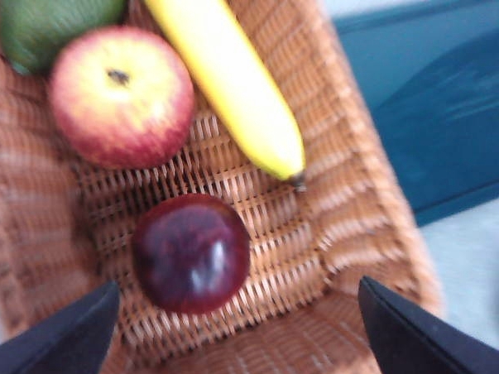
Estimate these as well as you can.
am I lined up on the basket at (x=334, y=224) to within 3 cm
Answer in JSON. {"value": false}
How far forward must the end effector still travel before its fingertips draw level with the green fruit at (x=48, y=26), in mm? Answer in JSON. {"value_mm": 102}
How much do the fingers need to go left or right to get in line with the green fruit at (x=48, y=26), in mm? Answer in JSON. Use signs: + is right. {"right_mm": -97}
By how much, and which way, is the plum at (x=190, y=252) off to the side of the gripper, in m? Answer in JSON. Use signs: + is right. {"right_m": -0.023}
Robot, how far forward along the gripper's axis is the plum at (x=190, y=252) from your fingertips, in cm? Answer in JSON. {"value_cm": 4.3}
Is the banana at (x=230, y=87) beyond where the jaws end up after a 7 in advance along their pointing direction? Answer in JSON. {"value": false}
